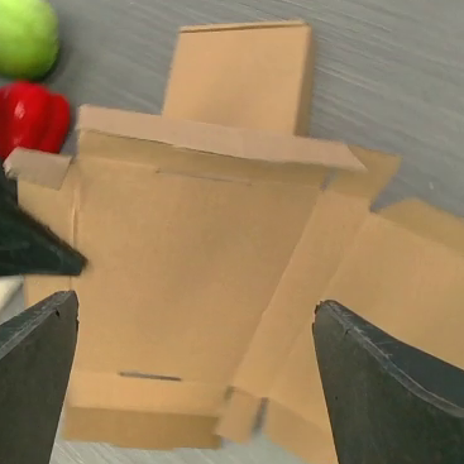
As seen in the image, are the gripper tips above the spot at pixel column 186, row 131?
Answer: no
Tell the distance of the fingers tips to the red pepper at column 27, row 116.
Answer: approximately 0.421 m
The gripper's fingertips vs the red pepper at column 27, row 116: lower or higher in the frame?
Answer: lower
